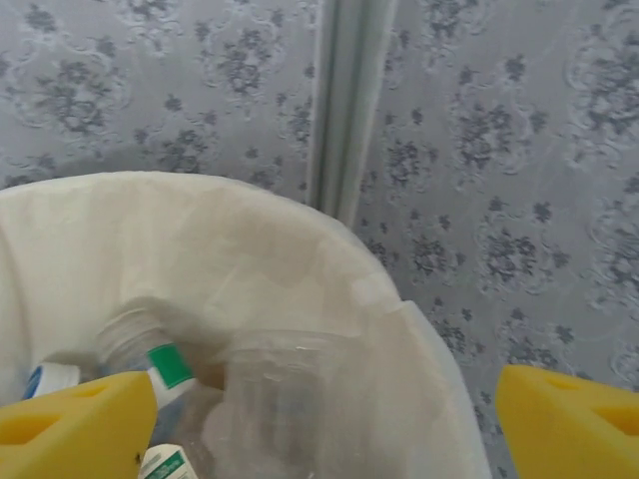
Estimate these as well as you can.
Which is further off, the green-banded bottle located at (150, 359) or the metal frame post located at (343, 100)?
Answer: The metal frame post is further away.
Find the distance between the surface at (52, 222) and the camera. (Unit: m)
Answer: Depth: 0.195 m.
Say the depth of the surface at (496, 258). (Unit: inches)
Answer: It's roughly 11.1 in from the lens.
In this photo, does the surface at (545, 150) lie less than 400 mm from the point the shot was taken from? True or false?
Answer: true
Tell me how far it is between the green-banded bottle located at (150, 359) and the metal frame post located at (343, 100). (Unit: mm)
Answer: Estimated: 247 mm.
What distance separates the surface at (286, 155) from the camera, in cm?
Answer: The camera is 37.5 cm from the surface at (286, 155).
